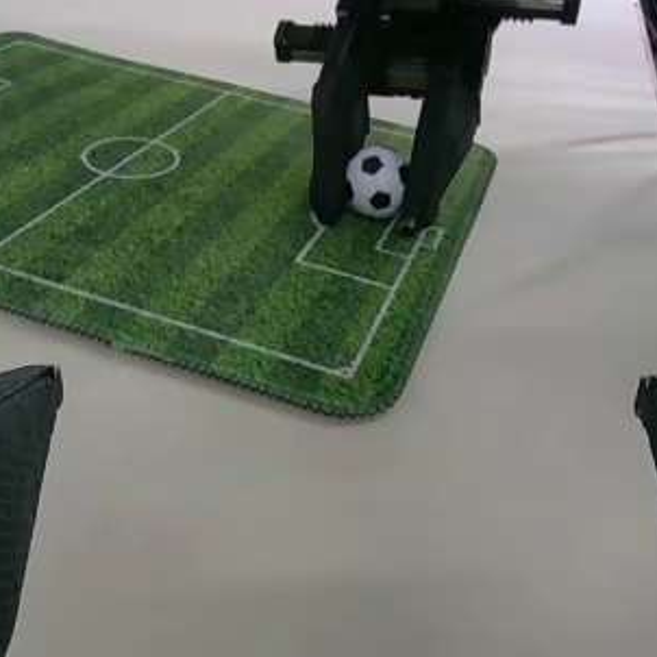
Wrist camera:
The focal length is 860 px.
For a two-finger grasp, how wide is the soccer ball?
2 cm.
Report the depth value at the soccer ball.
27 cm.
